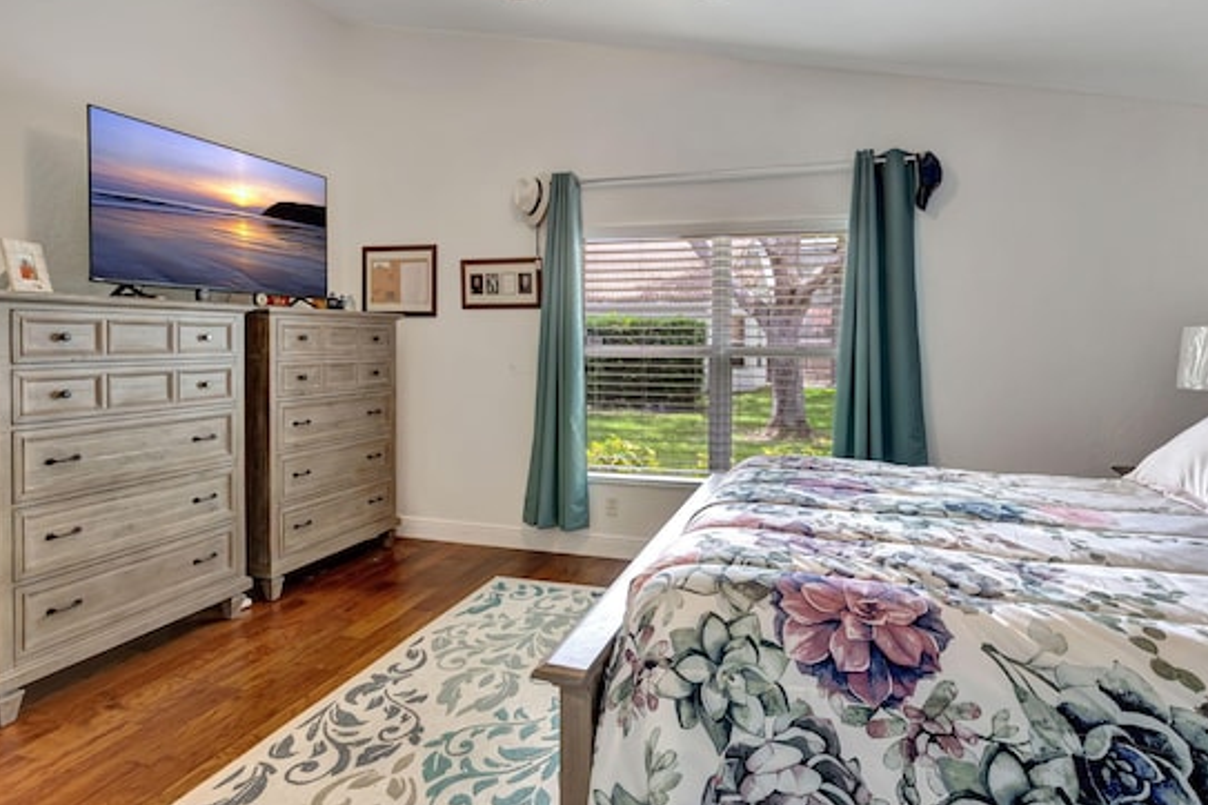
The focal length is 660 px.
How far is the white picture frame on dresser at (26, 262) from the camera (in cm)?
228.3
